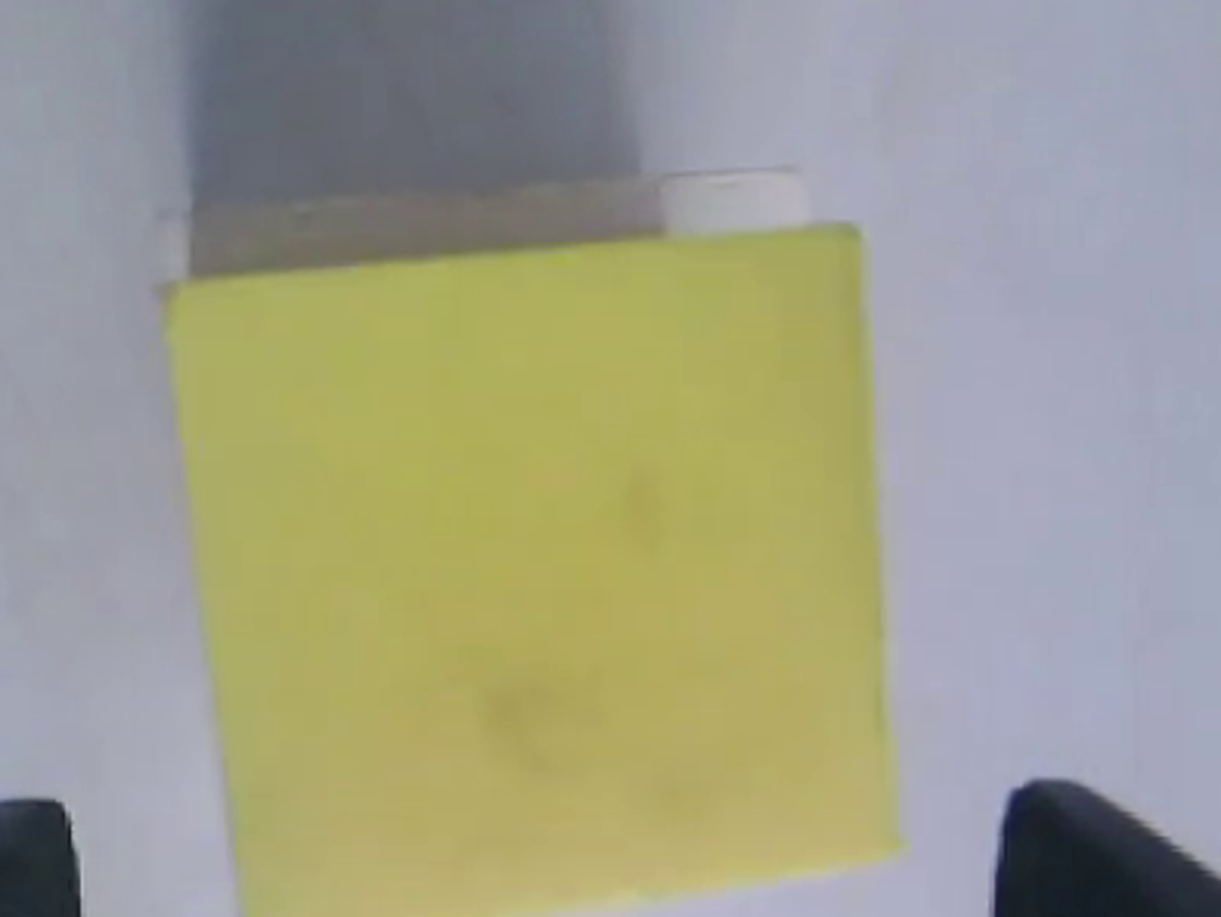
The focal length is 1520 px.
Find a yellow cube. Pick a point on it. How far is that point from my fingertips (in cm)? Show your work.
Where the fingertips would meet: at (540, 906), depth ~ 12.0 cm
Yellow cube: at (537, 506), depth ~ 13.1 cm
Forward = object depth - fingertip depth = 13.1 - 12.0 = 1.1 cm
Right of the fingertips ~ 0.0 cm
Down from the fingertips ~ -3.1 cm
Total distance = sqrt(forward**2 + right**2 + down**2) = sqrt(1.1**2 + 0.0**2 + (-3.1)**2) = 3.3 cm
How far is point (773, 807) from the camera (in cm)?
13.8
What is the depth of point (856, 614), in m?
0.14
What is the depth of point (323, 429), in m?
0.13
